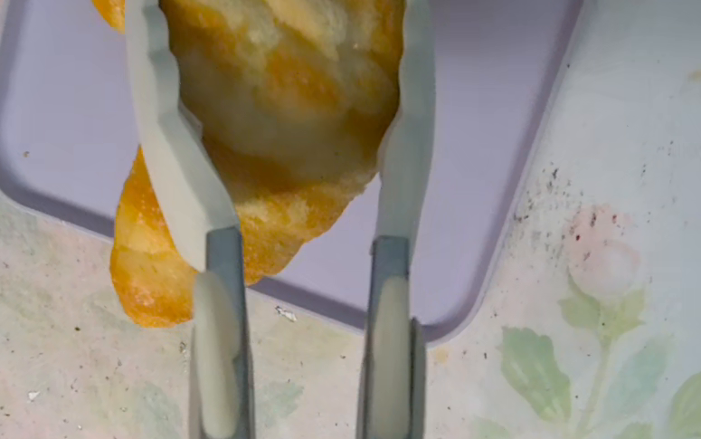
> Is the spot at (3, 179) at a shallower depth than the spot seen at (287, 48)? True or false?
False.
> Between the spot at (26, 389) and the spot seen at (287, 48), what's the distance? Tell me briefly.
Approximately 27.1 cm.
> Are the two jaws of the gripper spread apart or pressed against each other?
The two jaws of the gripper are spread apart.
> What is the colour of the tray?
Light purple
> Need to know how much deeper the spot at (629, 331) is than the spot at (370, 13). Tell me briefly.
Something like 15.7 cm.
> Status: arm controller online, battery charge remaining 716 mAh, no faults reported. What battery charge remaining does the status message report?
716 mAh
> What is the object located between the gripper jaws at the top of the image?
A golden-brown baked pastry
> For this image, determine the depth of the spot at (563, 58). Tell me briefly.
That's 30.6 cm.
